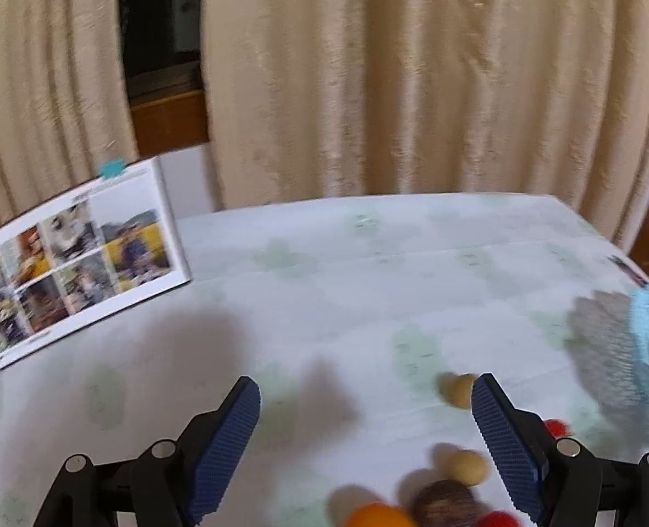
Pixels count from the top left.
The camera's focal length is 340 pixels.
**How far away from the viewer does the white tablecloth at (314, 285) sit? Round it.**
0.34 meters, roughly.

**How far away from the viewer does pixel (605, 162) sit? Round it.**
0.66 meters, roughly.

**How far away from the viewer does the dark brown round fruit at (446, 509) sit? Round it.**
0.14 meters, roughly.

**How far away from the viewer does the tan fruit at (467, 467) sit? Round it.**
0.16 meters, roughly.

